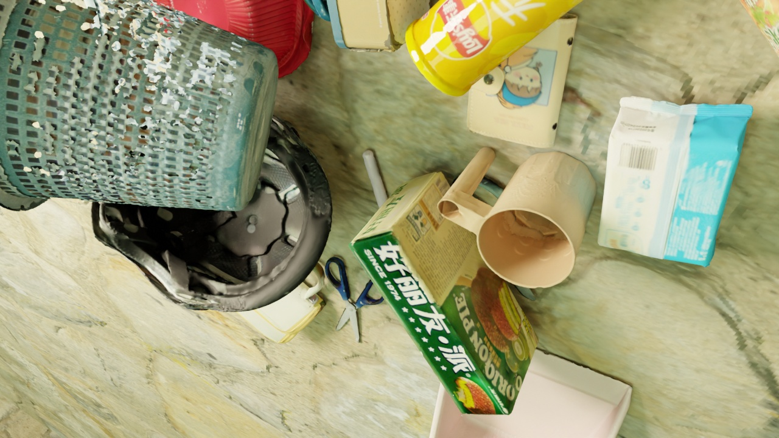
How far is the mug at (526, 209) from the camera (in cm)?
50.6
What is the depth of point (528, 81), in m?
0.471
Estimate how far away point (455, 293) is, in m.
0.549
